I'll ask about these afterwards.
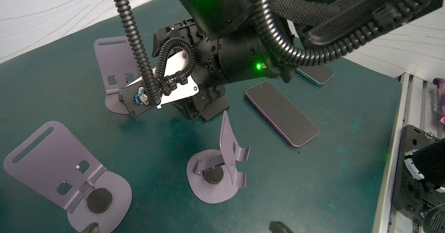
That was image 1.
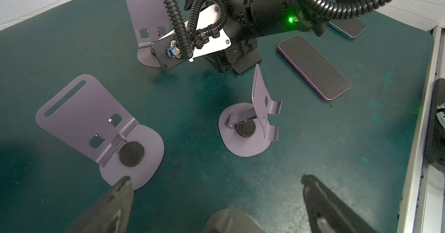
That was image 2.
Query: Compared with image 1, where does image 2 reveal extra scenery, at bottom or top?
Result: bottom
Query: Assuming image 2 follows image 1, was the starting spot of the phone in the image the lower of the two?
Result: yes
